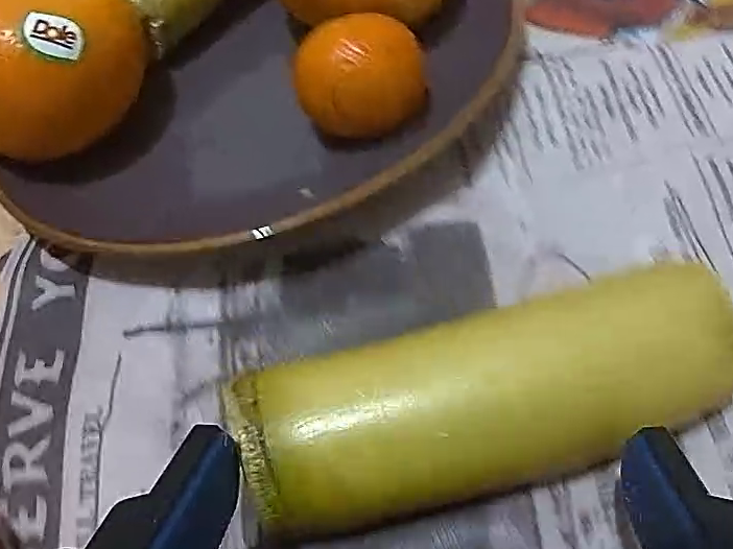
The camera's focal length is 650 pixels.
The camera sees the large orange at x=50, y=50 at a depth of 15.0cm.
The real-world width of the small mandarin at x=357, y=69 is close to 3.7cm.
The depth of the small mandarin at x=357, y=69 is 16.5cm.
